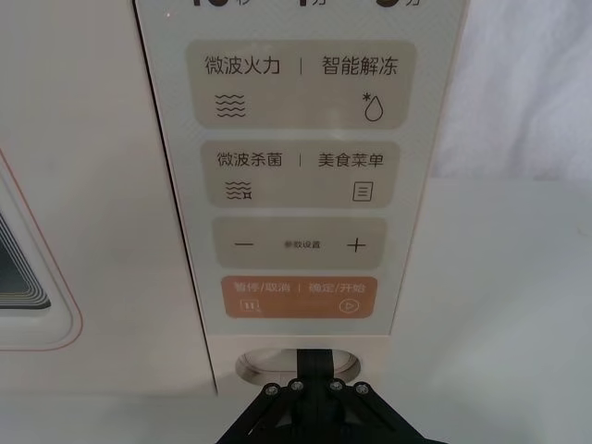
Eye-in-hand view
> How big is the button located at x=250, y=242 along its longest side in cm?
5.9
